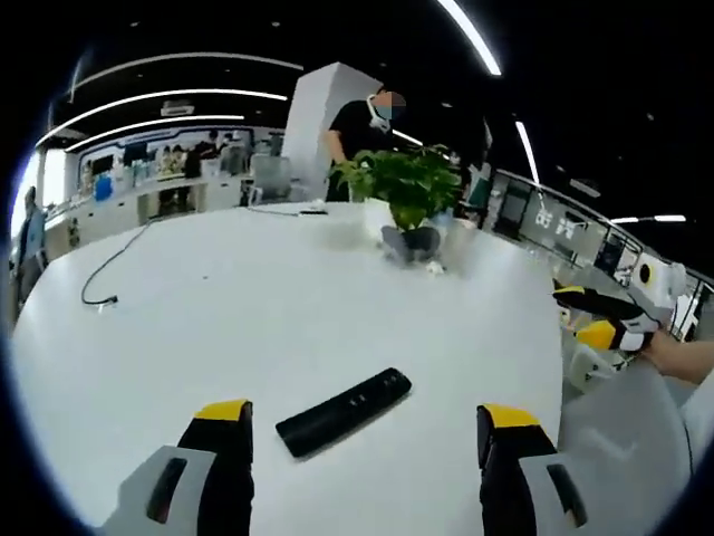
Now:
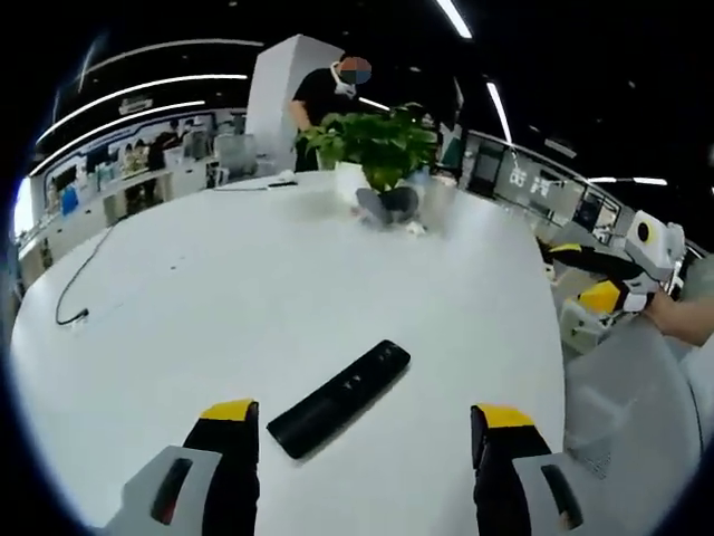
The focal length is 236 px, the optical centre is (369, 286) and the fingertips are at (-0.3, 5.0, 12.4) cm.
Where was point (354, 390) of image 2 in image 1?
[358, 407]
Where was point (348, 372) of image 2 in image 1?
[354, 391]
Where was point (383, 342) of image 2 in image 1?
[389, 369]
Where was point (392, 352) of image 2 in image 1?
[396, 378]
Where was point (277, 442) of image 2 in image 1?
[281, 440]
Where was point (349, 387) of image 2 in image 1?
[354, 404]
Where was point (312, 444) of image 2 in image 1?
[314, 447]
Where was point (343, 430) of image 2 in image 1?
[344, 438]
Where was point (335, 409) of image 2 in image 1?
[339, 420]
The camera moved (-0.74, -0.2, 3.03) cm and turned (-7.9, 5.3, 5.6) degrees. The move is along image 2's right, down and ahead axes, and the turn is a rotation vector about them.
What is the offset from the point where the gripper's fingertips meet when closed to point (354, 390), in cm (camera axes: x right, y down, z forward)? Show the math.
Same point in image 1: (358, 407)
Lens distortion: too large to triangulate
Estimated depth ≈ 19.1 cm
Right of the camera ≈ -1.3 cm
Down from the camera ≈ 9.0 cm
From the fingertips = (right, down, depth) − fingertips = (-1.3, 9.0, 19.1) − (-0.3, 5.0, 12.4) = (-1.0, 4.0, 6.7) cm
Between the fingers? no
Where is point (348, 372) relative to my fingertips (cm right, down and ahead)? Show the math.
Same point in image 1: (354, 391)
Lens distortion: too large to triangulate
Estimated depth ≈ 20.7 cm
Right of the camera ≈ -1.9 cm
Down from the camera ≈ 7.9 cm
From the fingertips = (right, down, depth) − fingertips = (-1.9, 7.9, 20.7) − (-0.3, 5.0, 12.4) = (-1.6, 2.9, 8.3) cm
Between the fingers? no
